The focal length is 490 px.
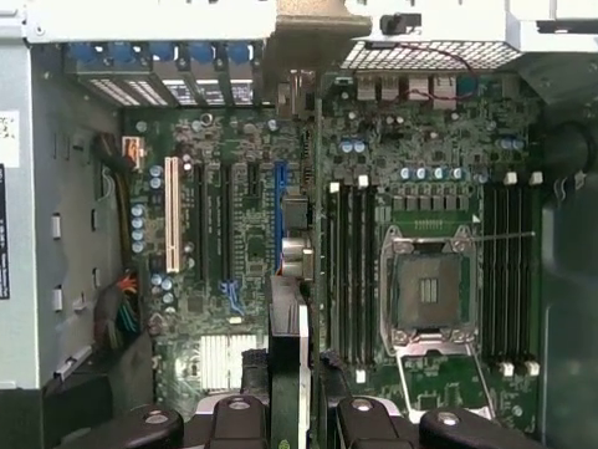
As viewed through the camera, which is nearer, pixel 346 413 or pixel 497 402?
pixel 346 413

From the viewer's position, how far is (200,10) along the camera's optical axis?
21.9cm

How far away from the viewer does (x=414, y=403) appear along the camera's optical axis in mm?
396

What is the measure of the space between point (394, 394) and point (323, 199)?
6.47 inches

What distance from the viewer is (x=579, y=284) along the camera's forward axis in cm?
35.6

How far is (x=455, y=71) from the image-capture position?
0.351 metres

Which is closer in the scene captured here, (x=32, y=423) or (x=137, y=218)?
(x=32, y=423)

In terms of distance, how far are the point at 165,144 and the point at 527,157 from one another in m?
0.282

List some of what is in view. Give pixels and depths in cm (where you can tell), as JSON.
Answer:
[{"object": "CPU socket", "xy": [425, 284], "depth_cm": 39.0}, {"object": "gpu", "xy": [291, 333]}]

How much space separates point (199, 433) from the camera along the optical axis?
0.102 m

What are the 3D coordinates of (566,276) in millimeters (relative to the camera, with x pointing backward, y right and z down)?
(-372, 197, 38)

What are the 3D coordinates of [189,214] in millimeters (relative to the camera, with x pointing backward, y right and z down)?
(-370, -84, -8)

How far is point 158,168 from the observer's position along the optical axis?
36.1cm

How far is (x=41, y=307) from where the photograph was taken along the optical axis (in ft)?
0.757

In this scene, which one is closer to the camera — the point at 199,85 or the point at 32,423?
the point at 32,423

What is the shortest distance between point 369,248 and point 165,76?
20.0 cm

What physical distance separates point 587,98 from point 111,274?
0.337 metres

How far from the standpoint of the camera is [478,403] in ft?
1.316
